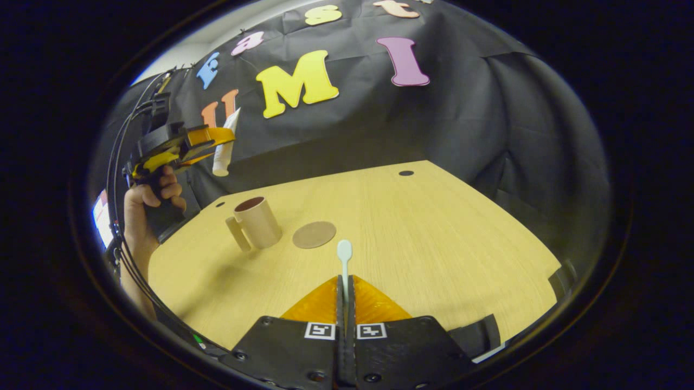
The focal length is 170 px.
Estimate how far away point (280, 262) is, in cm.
24.5
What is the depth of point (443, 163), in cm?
58.7
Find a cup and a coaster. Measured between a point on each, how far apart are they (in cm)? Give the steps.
Cup: pixel (258, 221), depth ~ 27.0 cm
Coaster: pixel (314, 234), depth ~ 30.7 cm
Difference in the image plane ~ 9.8 cm
Depth difference = 30.7 - 27.0 = 3.7 cm
Total distance = sqrt(difference in the image plane**2 + depth difference**2) = sqrt(9.8**2 + 3.7**2) = 10.5 cm
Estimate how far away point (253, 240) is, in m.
0.280
